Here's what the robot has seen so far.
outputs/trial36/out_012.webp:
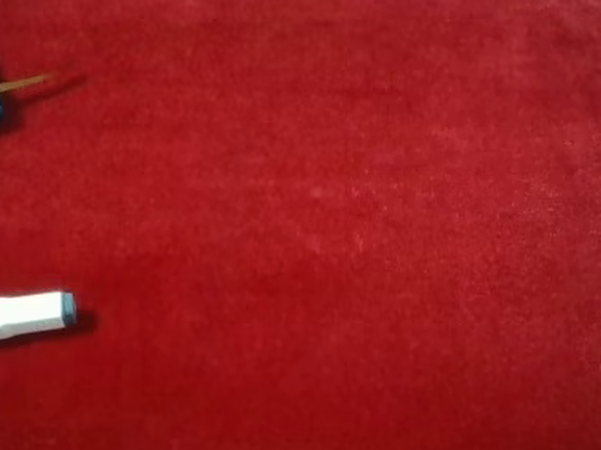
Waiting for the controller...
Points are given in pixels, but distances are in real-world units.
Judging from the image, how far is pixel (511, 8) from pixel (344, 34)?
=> 9.9 cm
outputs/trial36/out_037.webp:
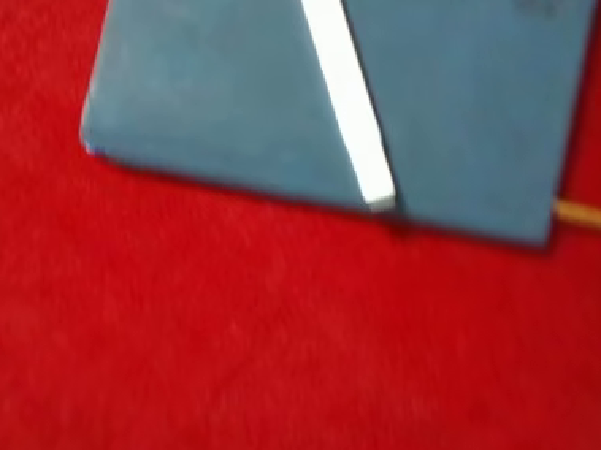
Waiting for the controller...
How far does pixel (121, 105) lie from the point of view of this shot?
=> 42.4 cm
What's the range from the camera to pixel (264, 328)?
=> 43.4 cm
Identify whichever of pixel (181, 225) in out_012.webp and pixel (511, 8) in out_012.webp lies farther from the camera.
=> pixel (511, 8) in out_012.webp
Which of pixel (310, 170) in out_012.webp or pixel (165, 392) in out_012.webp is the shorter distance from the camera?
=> pixel (165, 392) in out_012.webp
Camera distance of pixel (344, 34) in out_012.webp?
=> 54.3 cm
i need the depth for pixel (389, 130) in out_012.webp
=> 49.5 cm
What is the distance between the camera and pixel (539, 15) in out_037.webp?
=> 42.9 cm
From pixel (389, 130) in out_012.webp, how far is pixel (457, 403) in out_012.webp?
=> 15.6 cm
